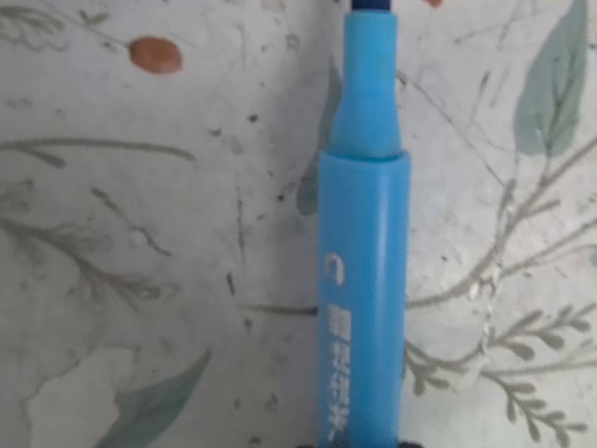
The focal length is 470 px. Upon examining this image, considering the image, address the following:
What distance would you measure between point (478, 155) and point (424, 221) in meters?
0.016

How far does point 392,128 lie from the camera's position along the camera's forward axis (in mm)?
70

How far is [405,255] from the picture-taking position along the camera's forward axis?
0.247ft

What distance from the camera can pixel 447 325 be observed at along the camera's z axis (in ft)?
0.322

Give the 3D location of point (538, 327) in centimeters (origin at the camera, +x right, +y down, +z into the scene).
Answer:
(5.3, 2.2, 10.0)

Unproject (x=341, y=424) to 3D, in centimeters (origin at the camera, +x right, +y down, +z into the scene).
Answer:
(0.8, 3.2, 8.3)

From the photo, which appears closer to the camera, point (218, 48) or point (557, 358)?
point (218, 48)

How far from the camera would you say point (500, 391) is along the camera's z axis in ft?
0.339

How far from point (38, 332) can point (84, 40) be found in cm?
4.9

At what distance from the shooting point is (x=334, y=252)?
7.5 cm

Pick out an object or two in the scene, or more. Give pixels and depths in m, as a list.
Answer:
- blue pen [363, 295]: 0.075 m

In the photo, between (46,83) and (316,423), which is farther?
(316,423)

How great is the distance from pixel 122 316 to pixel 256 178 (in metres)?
0.034

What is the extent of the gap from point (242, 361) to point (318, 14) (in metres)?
0.063

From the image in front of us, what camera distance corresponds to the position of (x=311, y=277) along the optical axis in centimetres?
9.3

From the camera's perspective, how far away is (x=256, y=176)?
0.287 ft

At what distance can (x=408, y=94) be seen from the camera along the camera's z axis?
84 mm
